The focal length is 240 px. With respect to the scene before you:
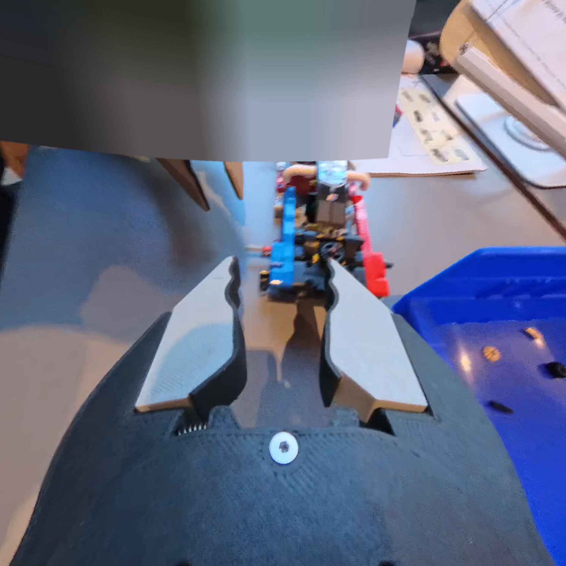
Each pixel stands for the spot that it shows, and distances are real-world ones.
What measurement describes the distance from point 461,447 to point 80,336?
0.24 m

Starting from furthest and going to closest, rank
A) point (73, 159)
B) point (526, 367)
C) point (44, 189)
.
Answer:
point (73, 159) > point (44, 189) > point (526, 367)

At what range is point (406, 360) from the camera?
0.243 ft

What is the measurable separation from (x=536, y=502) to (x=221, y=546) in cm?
25.3

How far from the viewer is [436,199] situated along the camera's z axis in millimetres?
298

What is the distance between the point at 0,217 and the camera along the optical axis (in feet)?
0.96

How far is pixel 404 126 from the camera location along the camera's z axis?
1.172ft

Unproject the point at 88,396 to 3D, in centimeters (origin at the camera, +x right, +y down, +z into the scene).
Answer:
(-13.8, 8.0, 16.9)

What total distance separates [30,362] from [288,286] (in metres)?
0.20

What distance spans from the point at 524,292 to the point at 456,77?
1.679ft

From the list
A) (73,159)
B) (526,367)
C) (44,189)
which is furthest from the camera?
(73,159)

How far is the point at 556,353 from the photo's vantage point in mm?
218

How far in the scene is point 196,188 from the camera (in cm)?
18.9

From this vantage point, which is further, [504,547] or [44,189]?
[44,189]

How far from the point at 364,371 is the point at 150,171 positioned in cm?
30.4

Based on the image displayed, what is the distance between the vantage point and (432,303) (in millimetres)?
180

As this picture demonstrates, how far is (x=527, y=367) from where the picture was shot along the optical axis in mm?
209

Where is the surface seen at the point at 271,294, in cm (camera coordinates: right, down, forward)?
(-1.0, 1.1, 21.8)

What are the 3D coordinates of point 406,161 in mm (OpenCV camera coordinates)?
(167, -164, 322)

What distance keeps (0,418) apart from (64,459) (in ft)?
0.60

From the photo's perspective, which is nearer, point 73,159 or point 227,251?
point 227,251

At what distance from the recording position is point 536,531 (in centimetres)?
4.3

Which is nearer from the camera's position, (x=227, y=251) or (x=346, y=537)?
(x=346, y=537)
